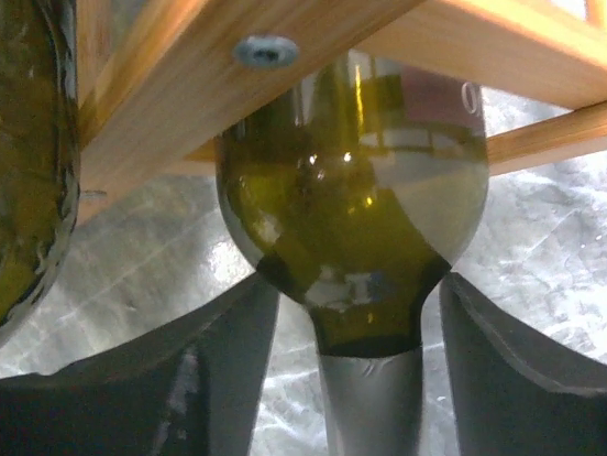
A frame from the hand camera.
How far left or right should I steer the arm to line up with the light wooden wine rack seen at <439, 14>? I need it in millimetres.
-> right by 15 mm
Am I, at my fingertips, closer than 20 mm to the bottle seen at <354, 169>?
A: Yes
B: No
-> B
